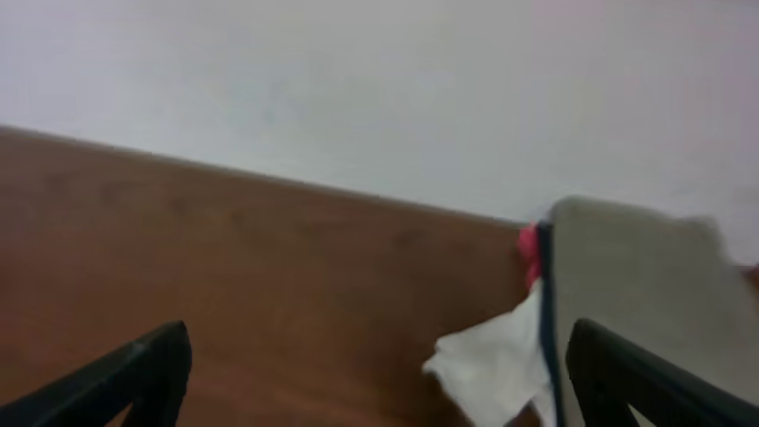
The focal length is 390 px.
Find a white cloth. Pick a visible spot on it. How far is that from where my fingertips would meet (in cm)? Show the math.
Where the fingertips would meet: at (375, 353), depth: about 9.5 cm
White cloth: at (486, 363), depth: about 41.4 cm
Ahead = object depth - fingertip depth = 41.4 - 9.5 = 31.9 cm
Right of the fingertips: about 12.0 cm
Down from the fingertips: about 12.9 cm
Total distance = sqrt(ahead^2 + right^2 + down^2) = sqrt(31.9^2 + 12.0^2 + 12.9^2) = 36.4 cm
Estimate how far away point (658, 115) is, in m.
0.479
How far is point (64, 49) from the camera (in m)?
0.550
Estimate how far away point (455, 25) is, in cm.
45.0
